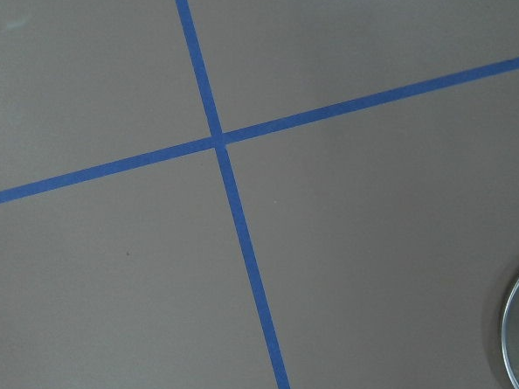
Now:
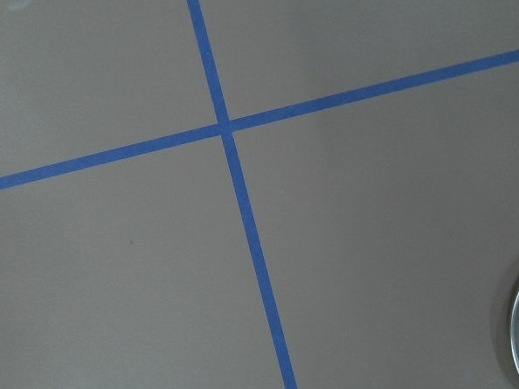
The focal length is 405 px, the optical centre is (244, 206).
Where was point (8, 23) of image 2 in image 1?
[6, 41]
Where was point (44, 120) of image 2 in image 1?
[42, 135]
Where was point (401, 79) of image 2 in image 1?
[390, 91]
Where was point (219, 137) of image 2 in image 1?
[213, 150]
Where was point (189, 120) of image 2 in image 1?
[183, 133]
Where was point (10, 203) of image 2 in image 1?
[9, 216]
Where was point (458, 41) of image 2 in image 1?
[445, 53]
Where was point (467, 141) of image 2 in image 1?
[456, 150]
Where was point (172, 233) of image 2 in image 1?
[168, 244]
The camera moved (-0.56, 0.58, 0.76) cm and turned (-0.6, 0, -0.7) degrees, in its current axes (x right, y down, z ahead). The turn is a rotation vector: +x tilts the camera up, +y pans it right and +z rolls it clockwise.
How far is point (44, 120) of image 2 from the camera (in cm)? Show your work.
Same point in image 1: (42, 135)
Lens distortion: small
Corrected for the turn = (42, 135) rotated by (0.6, 0, 0.7) degrees = (43, 128)
Shift in y = 128 - 120 = 8 px, too small to triangulate
Depth by eye ≈ 34.0 cm
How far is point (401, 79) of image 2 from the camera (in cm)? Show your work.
Same point in image 1: (390, 91)
Lens distortion: small
Corrected for the turn = (390, 91) rotated by (0.6, 0, 0.7) degrees = (392, 88)
Shift in x = 392 - 401 = -9 px, too small to triangulate
Depth by eye ≈ 34.7 cm
